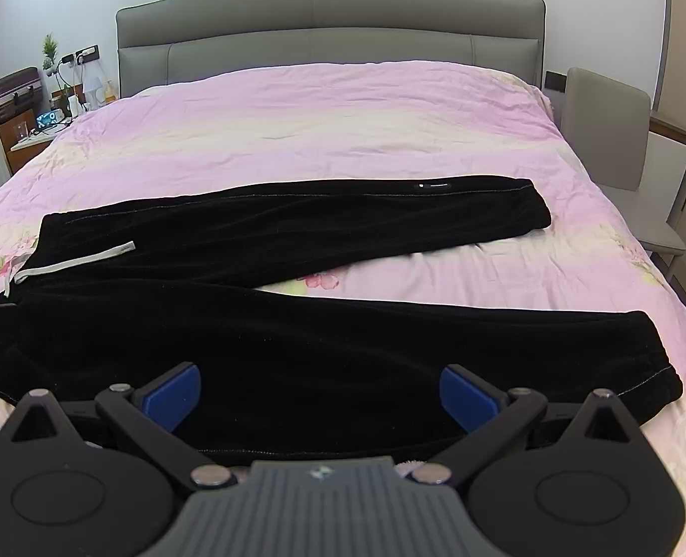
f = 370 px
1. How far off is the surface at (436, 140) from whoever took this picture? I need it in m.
Approximately 0.848 m.
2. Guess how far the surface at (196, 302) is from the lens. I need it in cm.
Approximately 41.0 cm.
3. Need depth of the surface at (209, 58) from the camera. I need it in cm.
Approximately 128.8 cm.
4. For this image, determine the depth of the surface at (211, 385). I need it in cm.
Approximately 35.0 cm.
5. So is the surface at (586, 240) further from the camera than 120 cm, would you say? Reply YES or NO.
NO.
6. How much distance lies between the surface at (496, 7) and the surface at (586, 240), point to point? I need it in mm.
Approximately 1179 mm.
